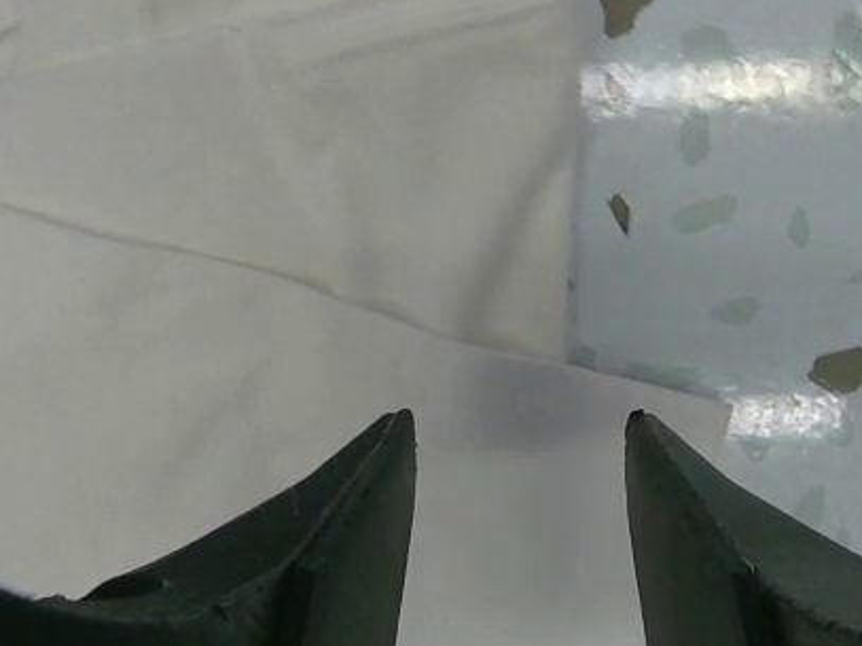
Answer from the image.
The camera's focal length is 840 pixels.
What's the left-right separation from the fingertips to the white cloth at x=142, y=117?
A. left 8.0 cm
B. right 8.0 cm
A
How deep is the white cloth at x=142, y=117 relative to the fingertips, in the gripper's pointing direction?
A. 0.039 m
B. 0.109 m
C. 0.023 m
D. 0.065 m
D
